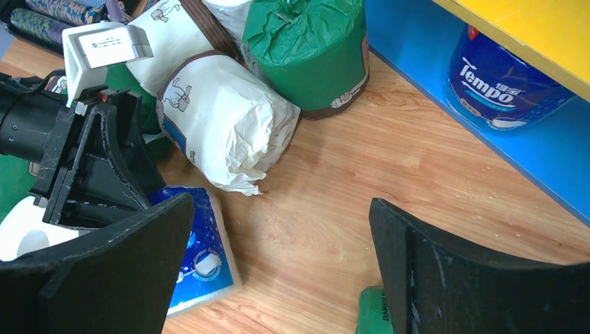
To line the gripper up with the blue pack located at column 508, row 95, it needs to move 18.4 centimetres right.
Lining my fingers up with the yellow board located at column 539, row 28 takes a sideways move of 17.1 centimetres right.
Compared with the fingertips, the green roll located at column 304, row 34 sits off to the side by 1.6 centimetres right.
